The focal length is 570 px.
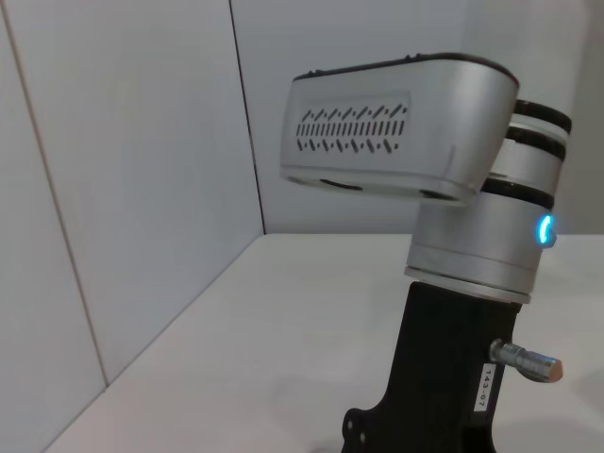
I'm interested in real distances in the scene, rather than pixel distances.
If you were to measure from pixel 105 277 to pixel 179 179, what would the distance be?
152 mm

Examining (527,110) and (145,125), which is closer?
(527,110)

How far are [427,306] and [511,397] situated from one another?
9.88 inches

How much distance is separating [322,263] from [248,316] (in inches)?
5.54

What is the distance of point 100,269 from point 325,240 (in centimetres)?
35.2

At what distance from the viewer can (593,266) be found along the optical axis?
0.633 meters

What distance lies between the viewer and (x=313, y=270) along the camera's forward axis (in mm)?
710

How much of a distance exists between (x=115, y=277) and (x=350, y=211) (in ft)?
1.198

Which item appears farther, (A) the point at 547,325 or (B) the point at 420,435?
(A) the point at 547,325

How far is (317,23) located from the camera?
709mm

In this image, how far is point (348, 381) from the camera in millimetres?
506

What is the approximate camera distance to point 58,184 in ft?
1.526

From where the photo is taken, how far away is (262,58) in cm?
73.4

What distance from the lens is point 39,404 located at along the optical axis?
45.7 cm

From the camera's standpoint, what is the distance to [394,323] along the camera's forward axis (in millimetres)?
581

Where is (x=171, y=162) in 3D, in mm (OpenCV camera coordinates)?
(-132, -71, 612)

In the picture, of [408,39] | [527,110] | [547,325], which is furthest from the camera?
[408,39]

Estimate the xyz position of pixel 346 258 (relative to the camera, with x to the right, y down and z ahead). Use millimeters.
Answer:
(65, 37, 735)

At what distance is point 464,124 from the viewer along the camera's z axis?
0.208 m

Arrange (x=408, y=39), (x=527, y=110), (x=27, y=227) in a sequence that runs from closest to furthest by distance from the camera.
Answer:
(x=527, y=110) → (x=27, y=227) → (x=408, y=39)

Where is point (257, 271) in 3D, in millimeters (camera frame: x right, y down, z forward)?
(-49, 53, 724)

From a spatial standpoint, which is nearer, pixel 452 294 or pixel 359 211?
pixel 452 294

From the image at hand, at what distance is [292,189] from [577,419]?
0.471m
